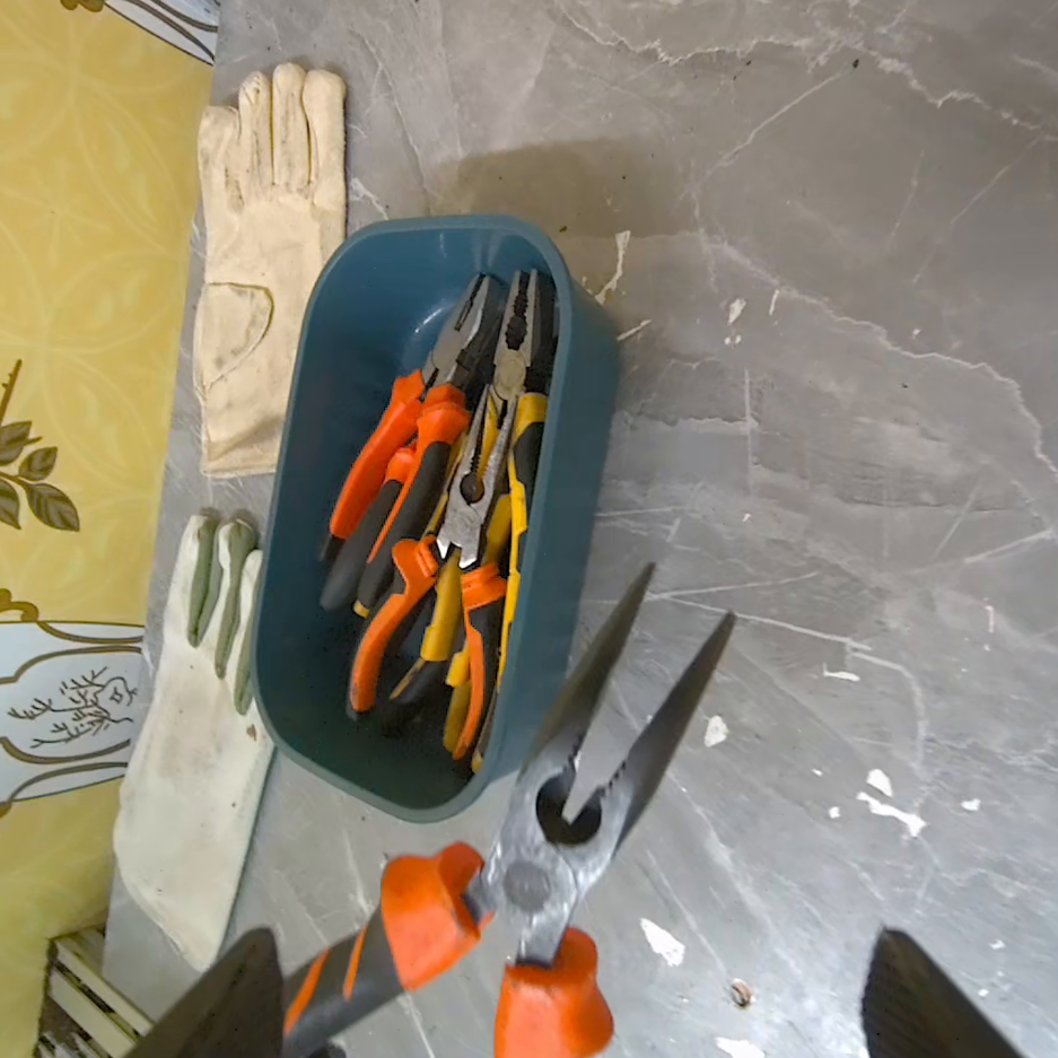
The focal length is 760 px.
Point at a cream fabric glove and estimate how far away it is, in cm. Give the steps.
Location: (276, 141)
Edge pixels: (264, 471), (275, 69)
Apparent size = √((275 − 264)² + (471 − 69)²) = 402 px
True size ≈ 24.3 cm
Distance = focal length × true size ÷ apparent size = 760 × 24.3 ÷ 402 = 45.9 cm
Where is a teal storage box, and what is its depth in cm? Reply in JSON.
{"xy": [395, 277], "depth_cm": 37.3}
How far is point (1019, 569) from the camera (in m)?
0.267
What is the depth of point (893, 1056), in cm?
8.5
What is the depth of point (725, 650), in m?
0.320
